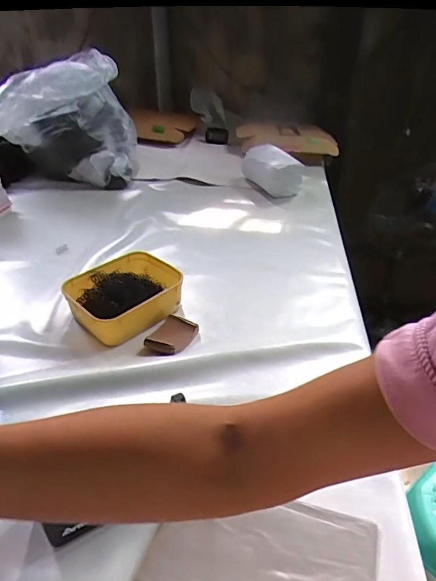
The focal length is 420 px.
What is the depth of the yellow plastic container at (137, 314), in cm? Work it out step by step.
Edges: (76, 321), (179, 270)
Real size ≈ 22.5 cm
Size in the image = √((179 − 76)² + (321 − 270)²) = 115 px
Depth = focal length × real size ÷ size in the image = 420 × 22.5 ÷ 115 = 82.2 cm
